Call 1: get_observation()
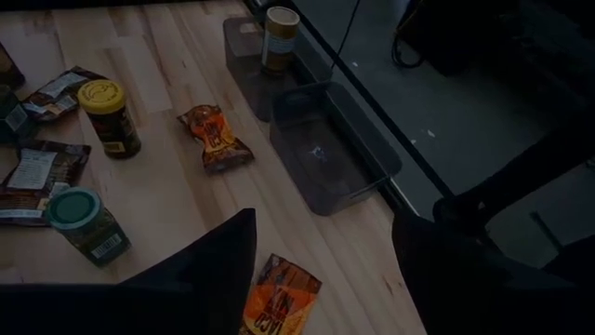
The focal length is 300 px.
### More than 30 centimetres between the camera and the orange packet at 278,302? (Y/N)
Y

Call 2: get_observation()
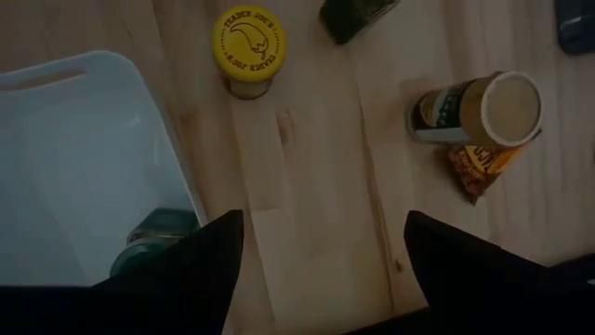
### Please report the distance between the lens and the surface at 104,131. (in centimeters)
~28.0 centimetres

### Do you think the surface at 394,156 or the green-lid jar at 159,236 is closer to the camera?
the green-lid jar at 159,236

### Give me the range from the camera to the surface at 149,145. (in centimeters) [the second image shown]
~28.8 centimetres

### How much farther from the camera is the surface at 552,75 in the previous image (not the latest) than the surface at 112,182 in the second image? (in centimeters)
199.2 centimetres

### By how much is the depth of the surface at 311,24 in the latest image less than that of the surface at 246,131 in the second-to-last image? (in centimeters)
20.8 centimetres

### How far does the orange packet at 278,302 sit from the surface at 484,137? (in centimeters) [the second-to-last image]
~211.7 centimetres

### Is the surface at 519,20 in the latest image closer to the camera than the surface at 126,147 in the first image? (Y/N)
Y

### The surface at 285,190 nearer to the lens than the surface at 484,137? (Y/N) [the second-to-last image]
Y

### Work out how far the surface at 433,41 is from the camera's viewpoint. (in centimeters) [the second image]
~33.2 centimetres

